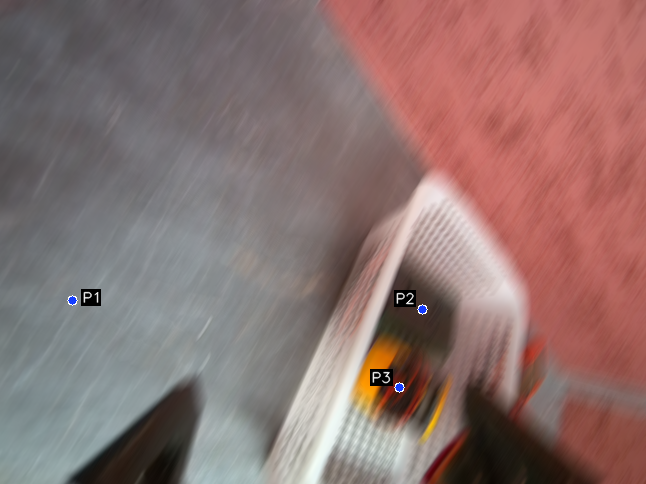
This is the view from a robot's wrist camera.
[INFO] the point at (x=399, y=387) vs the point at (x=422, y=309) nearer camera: point at (x=399, y=387)
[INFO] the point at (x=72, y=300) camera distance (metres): 0.20
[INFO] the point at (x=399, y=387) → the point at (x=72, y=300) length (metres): 0.30
